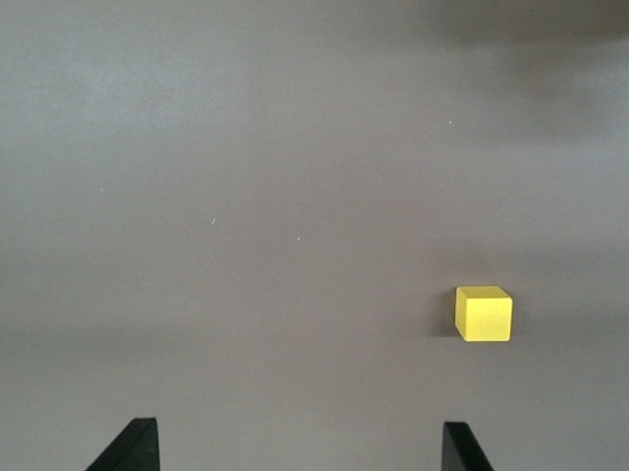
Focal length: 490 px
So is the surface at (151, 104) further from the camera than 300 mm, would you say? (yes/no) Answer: Yes
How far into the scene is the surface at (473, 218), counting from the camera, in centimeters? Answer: Around 54.0 cm
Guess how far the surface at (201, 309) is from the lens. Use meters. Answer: Around 0.583 m
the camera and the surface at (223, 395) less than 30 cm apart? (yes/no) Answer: No
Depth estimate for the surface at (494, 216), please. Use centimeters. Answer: Around 53.8 cm
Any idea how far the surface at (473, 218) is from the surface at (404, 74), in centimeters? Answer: Around 17.5 cm
